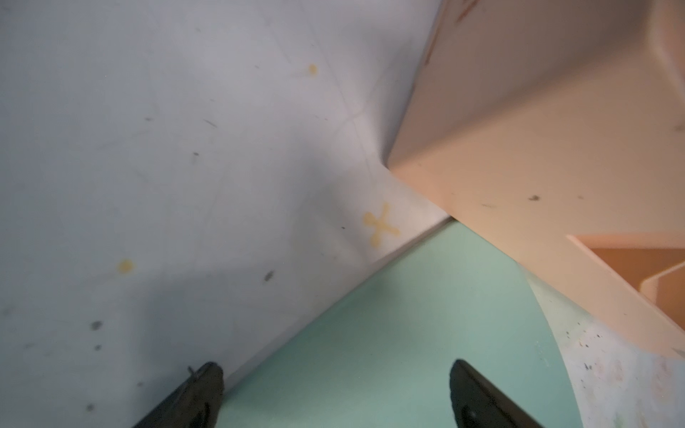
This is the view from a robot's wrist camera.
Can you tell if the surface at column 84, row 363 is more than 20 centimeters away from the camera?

No

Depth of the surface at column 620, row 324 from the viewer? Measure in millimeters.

~163 millimeters

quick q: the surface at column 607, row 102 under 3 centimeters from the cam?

No

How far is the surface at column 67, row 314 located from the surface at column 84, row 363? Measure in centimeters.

~1.6 centimeters

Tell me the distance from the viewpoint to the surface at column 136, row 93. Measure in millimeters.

~89 millimeters

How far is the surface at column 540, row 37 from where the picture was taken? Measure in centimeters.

~6.5 centimeters

